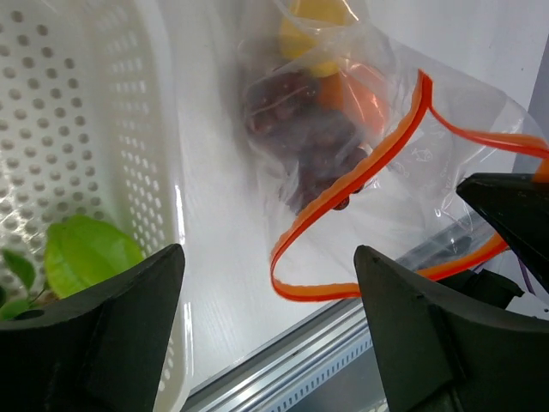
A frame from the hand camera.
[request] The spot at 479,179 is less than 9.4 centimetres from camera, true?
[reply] No
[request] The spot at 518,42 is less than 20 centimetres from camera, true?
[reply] No
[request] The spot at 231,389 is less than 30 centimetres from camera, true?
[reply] No
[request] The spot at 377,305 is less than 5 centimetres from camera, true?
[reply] No
